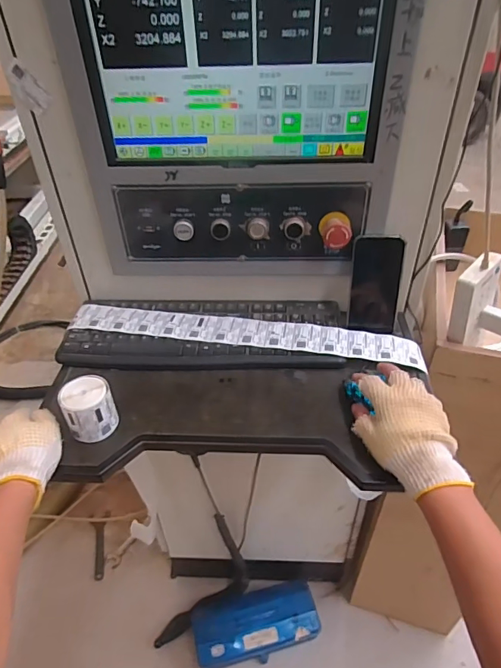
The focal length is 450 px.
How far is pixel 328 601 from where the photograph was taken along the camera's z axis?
142.9 cm

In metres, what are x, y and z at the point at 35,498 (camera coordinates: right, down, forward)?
(-0.234, 0.179, 0.492)

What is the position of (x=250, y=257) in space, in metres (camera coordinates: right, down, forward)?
(0.000, -0.119, 0.706)

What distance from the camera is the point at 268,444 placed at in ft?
1.94

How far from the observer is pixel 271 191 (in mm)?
631

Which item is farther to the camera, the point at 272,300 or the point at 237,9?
the point at 272,300

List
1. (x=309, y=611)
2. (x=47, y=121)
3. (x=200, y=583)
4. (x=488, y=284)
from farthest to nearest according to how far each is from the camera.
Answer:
(x=200, y=583)
(x=309, y=611)
(x=488, y=284)
(x=47, y=121)

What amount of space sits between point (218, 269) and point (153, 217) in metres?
0.13

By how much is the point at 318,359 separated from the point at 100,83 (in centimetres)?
46.5

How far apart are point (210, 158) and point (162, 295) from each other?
0.25 m

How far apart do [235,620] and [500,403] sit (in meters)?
0.96

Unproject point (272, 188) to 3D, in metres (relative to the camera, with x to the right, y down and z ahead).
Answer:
(0.030, -0.202, 0.628)

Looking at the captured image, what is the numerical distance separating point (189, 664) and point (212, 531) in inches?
15.51

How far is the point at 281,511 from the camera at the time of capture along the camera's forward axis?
1285mm

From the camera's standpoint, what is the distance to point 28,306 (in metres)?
2.58

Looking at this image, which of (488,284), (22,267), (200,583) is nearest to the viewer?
(488,284)

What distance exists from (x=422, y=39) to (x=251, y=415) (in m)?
0.49

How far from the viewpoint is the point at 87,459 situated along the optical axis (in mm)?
563

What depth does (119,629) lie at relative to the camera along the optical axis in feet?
4.57

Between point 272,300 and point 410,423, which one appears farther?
point 272,300

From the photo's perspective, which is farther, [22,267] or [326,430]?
[22,267]

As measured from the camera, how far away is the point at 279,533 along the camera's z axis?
1.32m

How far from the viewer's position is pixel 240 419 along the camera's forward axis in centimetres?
60.5
